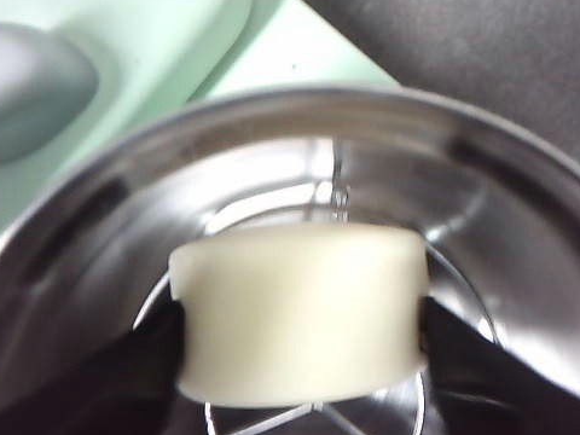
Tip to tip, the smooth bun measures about 0.046 m.
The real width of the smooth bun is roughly 0.032 m.
